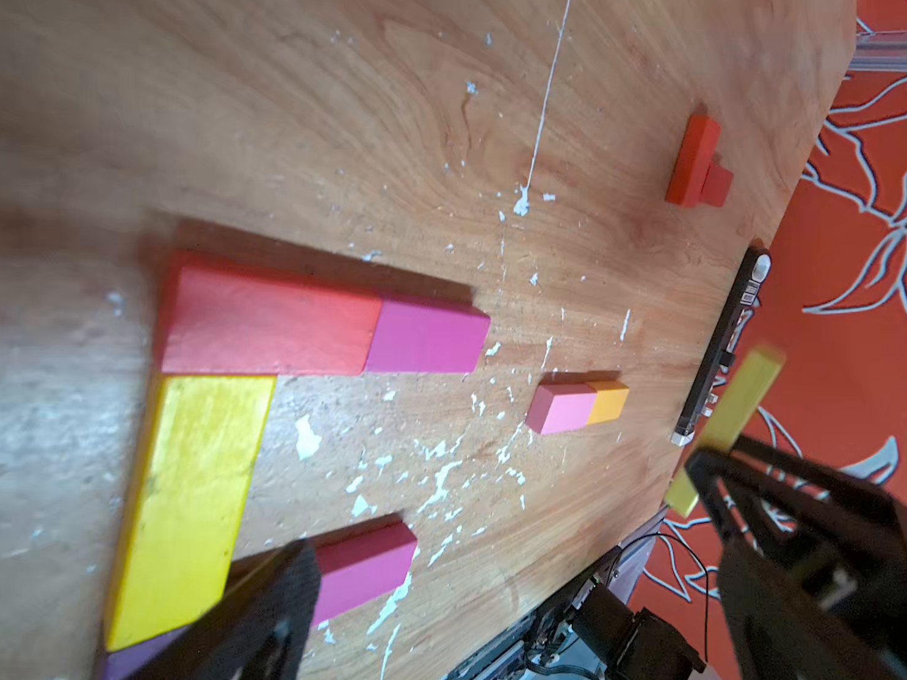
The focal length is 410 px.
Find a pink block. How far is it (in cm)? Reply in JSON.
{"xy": [564, 404], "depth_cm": 28.3}
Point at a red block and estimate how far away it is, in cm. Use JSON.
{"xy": [246, 320], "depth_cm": 12.1}
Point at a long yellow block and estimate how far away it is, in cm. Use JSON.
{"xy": [205, 414], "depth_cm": 12.3}
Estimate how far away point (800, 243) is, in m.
0.66
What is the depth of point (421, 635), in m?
0.28
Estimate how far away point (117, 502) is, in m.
0.13
